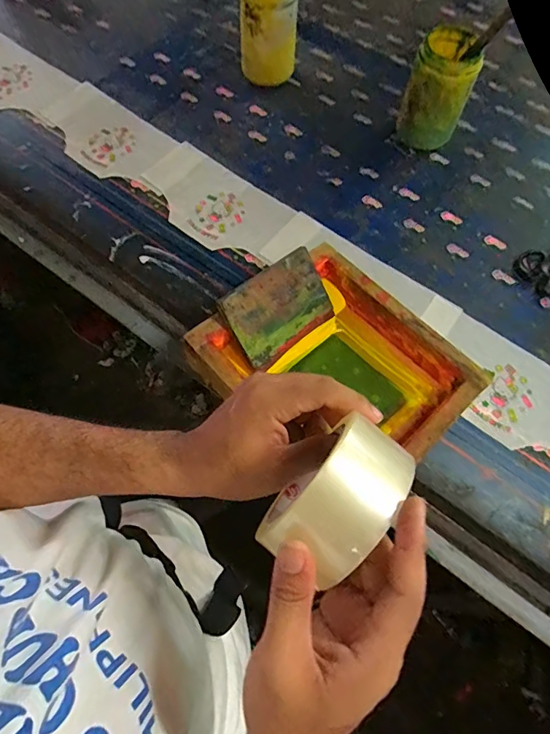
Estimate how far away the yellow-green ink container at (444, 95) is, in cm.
71.7
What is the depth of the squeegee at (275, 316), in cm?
57.2
